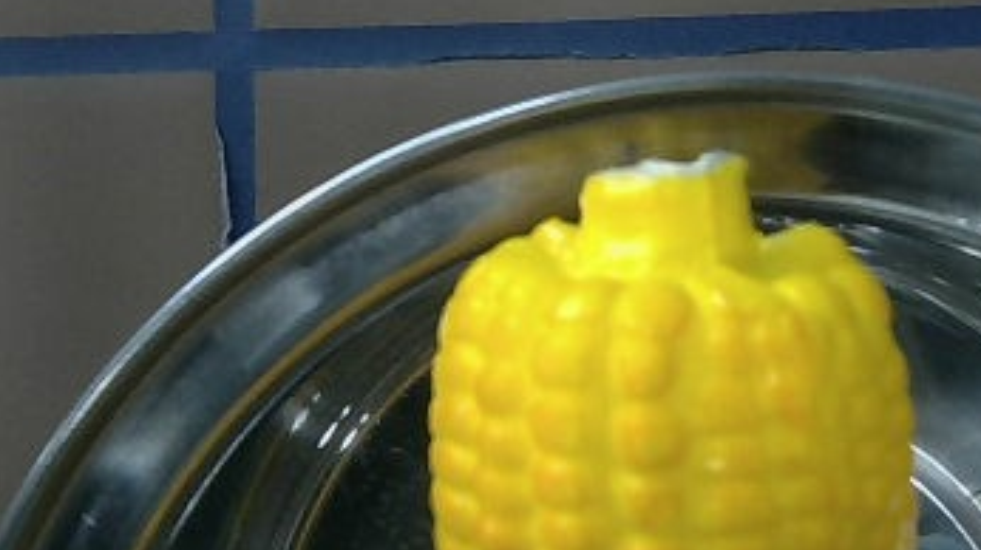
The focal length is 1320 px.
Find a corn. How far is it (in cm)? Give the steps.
Location: (670, 418)
Edge pixels: (435, 514), (914, 514)
Apparent size = 914 - 435 = 479 px
Physical size ≈ 5.1 cm
Depth = focal length × physical size / apparent size = 1320 × 5.1 / 479 = 14.1 cm
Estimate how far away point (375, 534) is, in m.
0.262
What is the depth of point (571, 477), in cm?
13.0
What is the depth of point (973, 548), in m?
0.270
